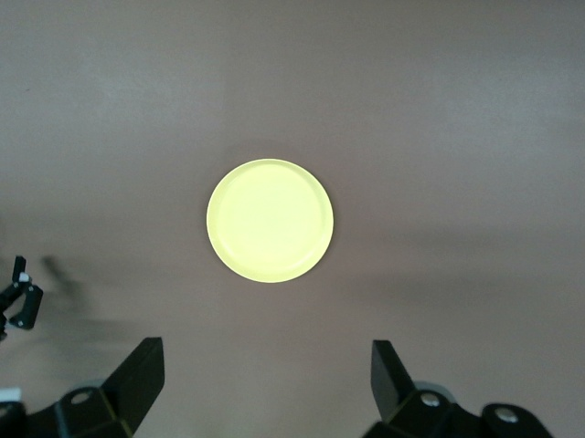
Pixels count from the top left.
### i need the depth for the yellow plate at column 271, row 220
~52.5 centimetres

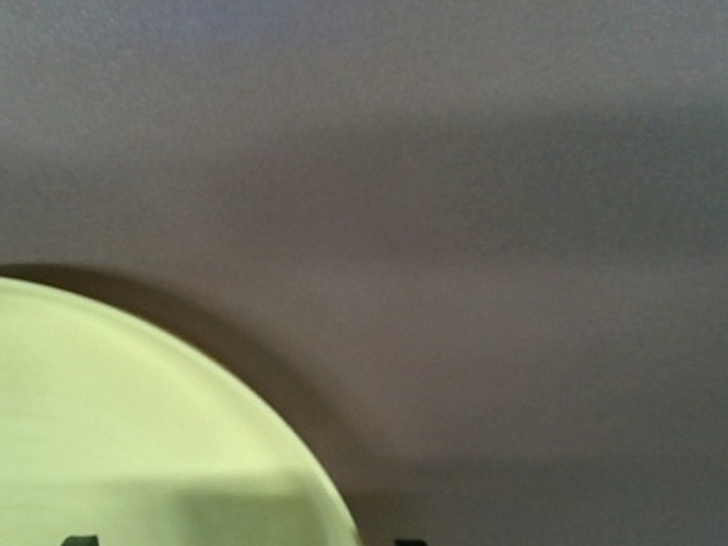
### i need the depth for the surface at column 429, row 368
~16.0 centimetres

